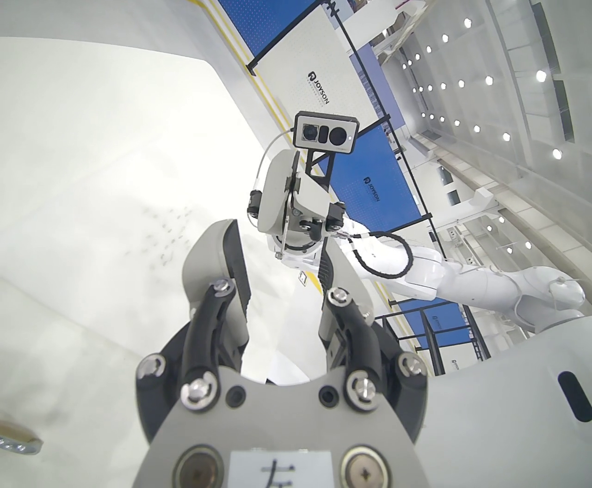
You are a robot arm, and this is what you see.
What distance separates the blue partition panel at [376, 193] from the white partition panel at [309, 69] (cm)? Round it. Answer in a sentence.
The vector from the blue partition panel at [376, 193] to the white partition panel at [309, 69] has a length of 172 cm.
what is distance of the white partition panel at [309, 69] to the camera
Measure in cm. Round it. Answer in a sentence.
The distance from the camera to the white partition panel at [309, 69] is 251 cm.
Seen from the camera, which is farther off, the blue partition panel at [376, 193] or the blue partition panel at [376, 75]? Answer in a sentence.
Of the pair the blue partition panel at [376, 193] and the blue partition panel at [376, 75], the one farther out is the blue partition panel at [376, 75].
